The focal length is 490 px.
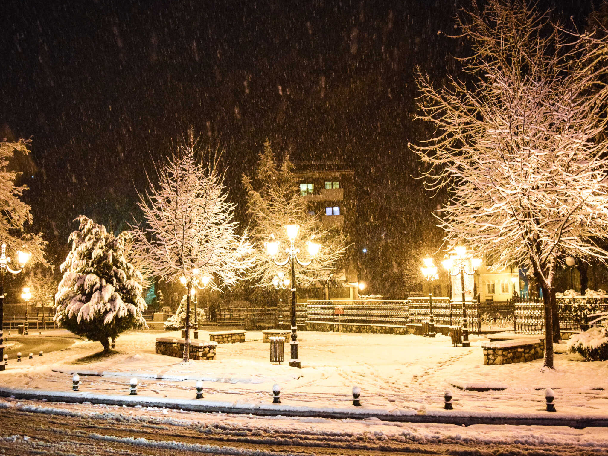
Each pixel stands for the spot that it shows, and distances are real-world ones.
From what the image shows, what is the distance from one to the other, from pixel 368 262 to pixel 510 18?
53323mm

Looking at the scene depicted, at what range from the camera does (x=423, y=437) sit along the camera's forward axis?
8624 mm

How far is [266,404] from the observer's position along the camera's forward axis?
1091 centimetres

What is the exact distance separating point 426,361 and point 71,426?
12090mm

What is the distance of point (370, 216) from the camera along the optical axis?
7124cm

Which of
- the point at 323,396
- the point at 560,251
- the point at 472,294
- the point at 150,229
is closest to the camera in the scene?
the point at 323,396

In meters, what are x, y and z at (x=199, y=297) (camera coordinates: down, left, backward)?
(6.52, 9.81, -46.26)

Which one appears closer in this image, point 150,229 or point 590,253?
point 590,253

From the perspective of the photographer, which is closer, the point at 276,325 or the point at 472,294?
the point at 472,294

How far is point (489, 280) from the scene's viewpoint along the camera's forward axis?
61600 mm

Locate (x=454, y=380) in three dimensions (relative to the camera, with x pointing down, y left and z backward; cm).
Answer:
(410, -405, -1333)

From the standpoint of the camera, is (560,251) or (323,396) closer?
(323,396)

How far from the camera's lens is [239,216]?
1686 inches

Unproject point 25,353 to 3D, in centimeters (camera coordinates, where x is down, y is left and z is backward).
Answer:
(618, 1371, -2420)

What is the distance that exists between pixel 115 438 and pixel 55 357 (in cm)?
1496

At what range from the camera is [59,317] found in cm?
1917

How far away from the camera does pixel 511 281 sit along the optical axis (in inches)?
2624

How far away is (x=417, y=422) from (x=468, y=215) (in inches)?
293

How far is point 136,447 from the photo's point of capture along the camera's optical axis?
8.26 m

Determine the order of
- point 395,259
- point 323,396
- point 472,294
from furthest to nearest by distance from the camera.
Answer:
1. point 395,259
2. point 472,294
3. point 323,396

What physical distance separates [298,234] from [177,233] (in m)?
18.9

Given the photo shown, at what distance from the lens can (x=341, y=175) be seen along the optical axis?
6021 cm

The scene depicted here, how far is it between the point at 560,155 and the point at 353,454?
10.6 metres
